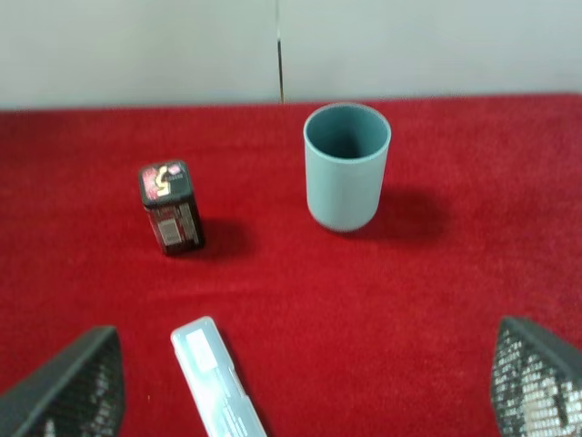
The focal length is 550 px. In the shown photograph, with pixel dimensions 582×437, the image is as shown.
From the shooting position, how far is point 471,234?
1.684 ft

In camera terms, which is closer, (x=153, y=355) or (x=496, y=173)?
(x=153, y=355)

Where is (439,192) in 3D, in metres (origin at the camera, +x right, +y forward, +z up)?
(0.150, 0.548, 0.029)

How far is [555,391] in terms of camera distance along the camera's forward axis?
102 mm

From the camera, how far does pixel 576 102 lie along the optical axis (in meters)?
0.629

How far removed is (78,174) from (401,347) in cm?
37.0

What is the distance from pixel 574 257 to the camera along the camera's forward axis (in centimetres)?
49.4

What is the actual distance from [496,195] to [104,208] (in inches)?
15.24

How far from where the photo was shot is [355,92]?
2.166ft

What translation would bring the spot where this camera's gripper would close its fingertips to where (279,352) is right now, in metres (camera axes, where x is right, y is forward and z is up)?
(-0.012, 0.322, -0.075)

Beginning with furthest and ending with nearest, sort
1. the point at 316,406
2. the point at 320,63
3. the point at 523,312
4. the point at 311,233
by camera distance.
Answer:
the point at 320,63, the point at 311,233, the point at 523,312, the point at 316,406

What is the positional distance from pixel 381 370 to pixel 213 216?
0.218 m

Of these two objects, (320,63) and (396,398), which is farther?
(320,63)

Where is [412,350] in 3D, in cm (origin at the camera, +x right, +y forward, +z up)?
(9.9, 44.0, -10.3)

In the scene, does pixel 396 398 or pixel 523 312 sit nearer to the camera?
pixel 396 398

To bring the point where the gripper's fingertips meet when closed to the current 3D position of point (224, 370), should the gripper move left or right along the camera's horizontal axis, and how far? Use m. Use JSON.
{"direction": "left", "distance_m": 0.054}

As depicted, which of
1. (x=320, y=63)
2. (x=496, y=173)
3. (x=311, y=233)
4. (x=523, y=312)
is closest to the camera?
(x=523, y=312)

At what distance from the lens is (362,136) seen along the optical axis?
1.615ft

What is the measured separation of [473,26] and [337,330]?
37.0cm

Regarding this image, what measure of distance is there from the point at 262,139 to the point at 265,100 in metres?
0.083

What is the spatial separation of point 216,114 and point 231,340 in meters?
0.289

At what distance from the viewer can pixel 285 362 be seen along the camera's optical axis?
0.437 meters

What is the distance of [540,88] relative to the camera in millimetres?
664

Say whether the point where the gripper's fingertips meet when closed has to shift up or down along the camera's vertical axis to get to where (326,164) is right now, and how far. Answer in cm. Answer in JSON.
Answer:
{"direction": "up", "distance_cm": 7.7}

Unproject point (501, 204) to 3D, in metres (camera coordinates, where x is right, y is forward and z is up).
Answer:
(0.206, 0.535, 0.017)

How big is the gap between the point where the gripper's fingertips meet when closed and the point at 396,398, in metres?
0.323

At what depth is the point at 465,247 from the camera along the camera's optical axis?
0.504 m
